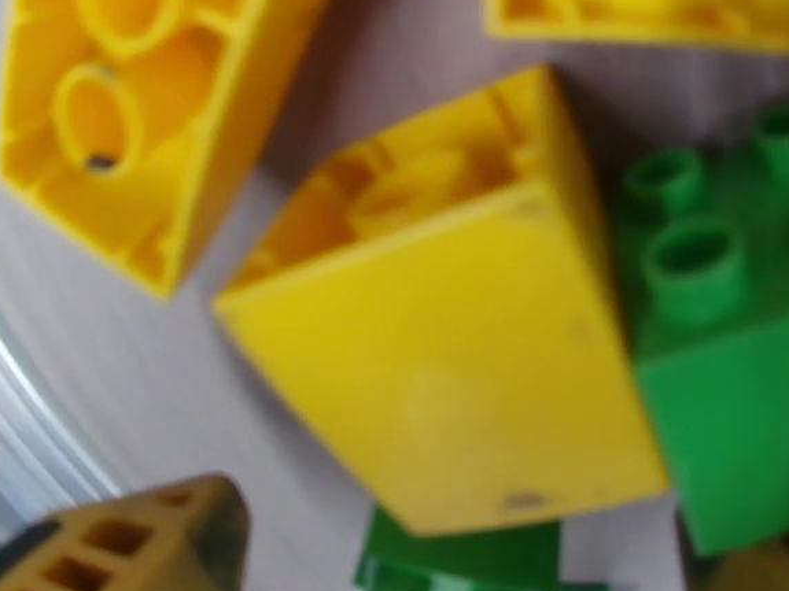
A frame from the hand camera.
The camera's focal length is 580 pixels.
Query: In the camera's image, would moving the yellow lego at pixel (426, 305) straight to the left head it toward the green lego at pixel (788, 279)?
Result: No
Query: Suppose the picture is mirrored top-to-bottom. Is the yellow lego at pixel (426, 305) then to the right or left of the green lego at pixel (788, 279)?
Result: Left
